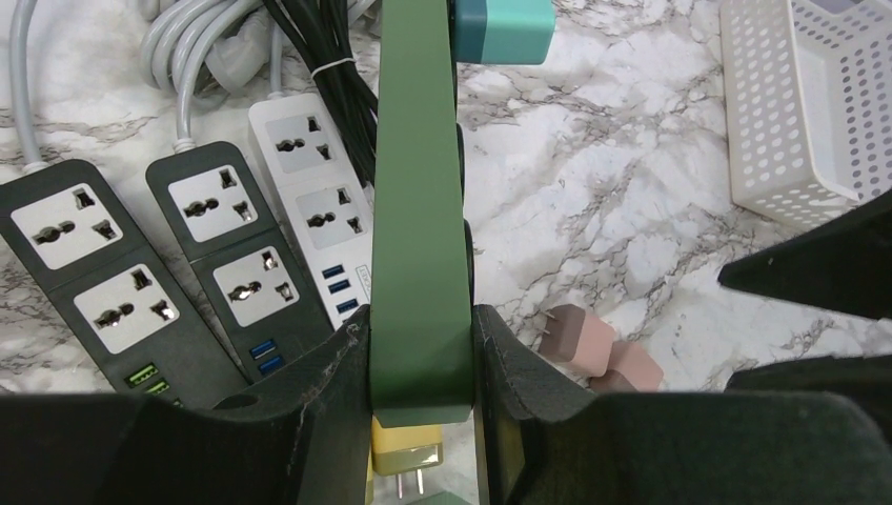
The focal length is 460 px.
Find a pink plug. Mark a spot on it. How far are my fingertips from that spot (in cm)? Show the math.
Where the fingertips would meet: at (428, 315), depth ~ 14.9 cm
Pink plug: at (578, 339), depth ~ 32.6 cm
Forward = object depth - fingertip depth = 32.6 - 14.9 = 17.7 cm
Right of the fingertips ~ 9.9 cm
Down from the fingertips ~ 3.9 cm
Distance = sqrt(forward**2 + right**2 + down**2) = sqrt(17.7**2 + 9.9**2 + 3.9**2) = 20.7 cm
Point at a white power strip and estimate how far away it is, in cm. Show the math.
Position in the image: (317, 195)
Edges: (287, 219), (361, 187)
Span in pixels = sqrt((361 - 287)**2 + (219 - 187)**2) = 81 px
Physical span ~ 4.8 cm
Depth = focal length * physical span / span in pixels = 460 * 4.8 / 81 = 27.3 cm
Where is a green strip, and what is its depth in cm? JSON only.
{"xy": [419, 355], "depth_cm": 12.2}
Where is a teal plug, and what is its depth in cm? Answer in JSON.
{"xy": [503, 26], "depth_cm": 21.1}
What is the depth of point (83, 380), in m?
0.23
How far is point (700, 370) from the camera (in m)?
0.41
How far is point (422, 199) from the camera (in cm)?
14.5
